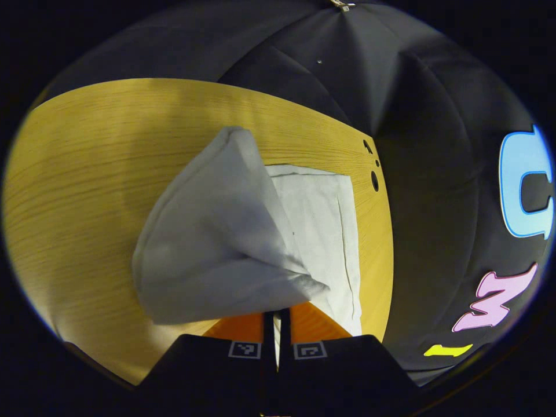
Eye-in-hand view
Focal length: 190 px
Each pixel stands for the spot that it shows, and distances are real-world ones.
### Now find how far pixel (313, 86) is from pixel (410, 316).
around 41 in

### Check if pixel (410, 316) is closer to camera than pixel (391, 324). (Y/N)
Y

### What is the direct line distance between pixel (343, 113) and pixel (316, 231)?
around 22 in

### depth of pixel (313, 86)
around 18 in

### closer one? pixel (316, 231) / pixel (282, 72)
pixel (316, 231)

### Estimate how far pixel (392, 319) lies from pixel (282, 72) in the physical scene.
around 45 in

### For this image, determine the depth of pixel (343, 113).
around 21 in

